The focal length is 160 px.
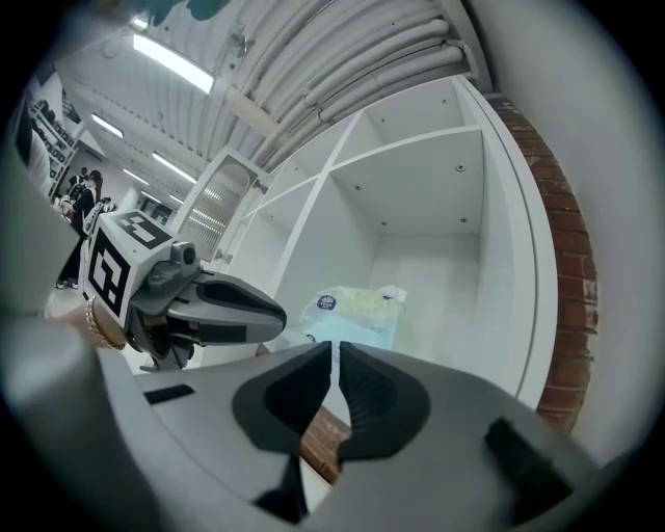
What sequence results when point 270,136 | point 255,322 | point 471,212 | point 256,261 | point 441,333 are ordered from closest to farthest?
point 255,322 → point 471,212 → point 441,333 → point 256,261 → point 270,136

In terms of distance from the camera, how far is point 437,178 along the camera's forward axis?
0.207 meters

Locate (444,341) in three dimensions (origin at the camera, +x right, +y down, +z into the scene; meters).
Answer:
(0.215, 0.155, 0.257)

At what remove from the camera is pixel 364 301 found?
0.174m

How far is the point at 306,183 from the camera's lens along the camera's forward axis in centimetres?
33.8

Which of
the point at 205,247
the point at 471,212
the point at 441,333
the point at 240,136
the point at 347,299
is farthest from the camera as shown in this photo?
the point at 240,136

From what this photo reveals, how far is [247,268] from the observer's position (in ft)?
1.864

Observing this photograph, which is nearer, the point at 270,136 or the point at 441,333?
the point at 441,333

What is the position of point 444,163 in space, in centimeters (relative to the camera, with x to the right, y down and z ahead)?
(15.7, -14.5, 17.8)

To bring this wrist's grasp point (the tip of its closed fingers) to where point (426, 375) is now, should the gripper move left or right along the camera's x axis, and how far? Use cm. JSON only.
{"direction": "right", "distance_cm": 4.6}

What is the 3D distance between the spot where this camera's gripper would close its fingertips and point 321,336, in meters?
0.073

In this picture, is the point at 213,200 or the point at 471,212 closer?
the point at 471,212

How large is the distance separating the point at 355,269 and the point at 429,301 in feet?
0.597

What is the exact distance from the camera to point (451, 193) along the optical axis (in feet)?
0.724

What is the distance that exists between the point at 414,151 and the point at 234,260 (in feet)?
2.036

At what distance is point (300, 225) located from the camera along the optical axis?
26.1 centimetres

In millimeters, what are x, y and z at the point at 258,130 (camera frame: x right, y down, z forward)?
(-882, -1512, 1354)

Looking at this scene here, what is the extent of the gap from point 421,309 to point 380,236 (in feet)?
0.755

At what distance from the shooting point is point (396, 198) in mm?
291

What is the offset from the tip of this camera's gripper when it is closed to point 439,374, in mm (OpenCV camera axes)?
(52, -4, -54)

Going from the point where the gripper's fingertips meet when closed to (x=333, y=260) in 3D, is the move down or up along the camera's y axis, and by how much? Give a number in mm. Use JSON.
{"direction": "up", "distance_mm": 59}

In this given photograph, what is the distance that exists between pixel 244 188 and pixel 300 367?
0.982m

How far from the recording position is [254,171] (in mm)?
786

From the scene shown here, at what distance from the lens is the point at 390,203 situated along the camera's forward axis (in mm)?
309

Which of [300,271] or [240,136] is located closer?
[300,271]

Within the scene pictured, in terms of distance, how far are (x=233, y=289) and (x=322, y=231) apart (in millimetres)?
182

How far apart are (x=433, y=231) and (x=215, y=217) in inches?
37.05
